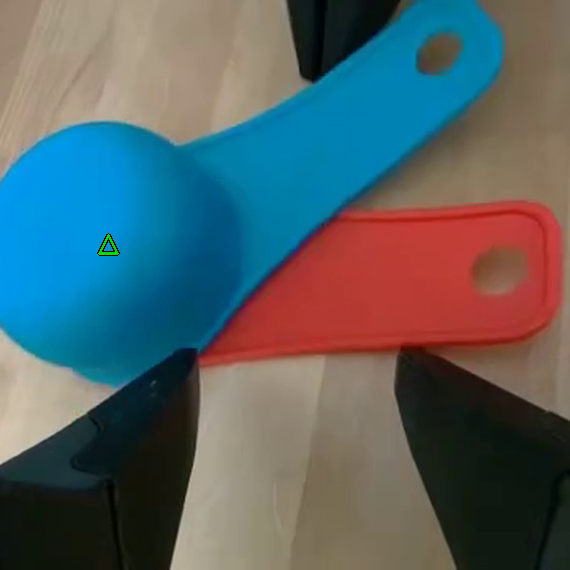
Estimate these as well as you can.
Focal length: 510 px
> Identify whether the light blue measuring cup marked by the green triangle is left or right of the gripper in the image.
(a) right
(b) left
(b) left
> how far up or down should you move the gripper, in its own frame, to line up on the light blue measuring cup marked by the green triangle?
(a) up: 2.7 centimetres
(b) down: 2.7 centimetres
(a) up: 2.7 centimetres
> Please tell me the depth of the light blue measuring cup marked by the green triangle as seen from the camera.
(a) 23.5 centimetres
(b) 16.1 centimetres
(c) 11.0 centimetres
(c) 11.0 centimetres
